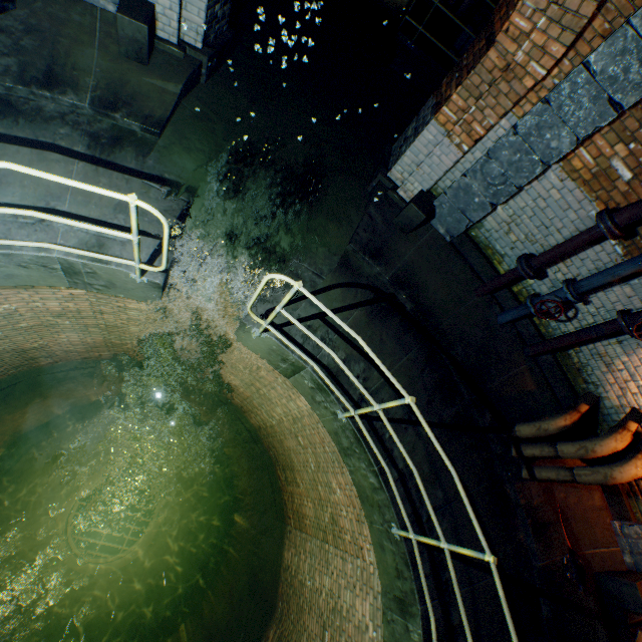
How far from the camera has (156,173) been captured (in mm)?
3992

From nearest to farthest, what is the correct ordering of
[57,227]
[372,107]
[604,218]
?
[57,227] → [604,218] → [372,107]

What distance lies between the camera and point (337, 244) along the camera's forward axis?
16.1ft

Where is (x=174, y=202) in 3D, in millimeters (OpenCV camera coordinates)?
(-1829, -1479, 3994)

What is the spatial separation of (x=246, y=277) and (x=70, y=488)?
11.7 m

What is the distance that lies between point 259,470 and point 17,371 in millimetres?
6126

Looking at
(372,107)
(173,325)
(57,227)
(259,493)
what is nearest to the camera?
(57,227)

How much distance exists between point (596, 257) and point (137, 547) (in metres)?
14.6

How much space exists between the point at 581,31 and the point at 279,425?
725cm

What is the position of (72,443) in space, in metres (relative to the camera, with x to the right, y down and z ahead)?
(-8.59, 4.25, 11.10)

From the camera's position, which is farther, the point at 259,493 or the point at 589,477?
the point at 259,493

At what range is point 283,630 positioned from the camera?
6.44 meters

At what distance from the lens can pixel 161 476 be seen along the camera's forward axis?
12117 mm

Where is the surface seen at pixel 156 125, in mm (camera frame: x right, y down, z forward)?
(-2084, -2479, 4078)

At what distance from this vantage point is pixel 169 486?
12117mm

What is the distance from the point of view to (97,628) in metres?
9.82

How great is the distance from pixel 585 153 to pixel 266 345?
4.52m

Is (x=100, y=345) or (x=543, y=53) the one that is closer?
(x=543, y=53)

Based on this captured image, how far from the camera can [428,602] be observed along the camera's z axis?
327 centimetres

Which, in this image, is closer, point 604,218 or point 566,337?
point 604,218

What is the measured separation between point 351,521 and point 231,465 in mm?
8644

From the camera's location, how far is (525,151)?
4039 millimetres

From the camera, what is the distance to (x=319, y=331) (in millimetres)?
4164
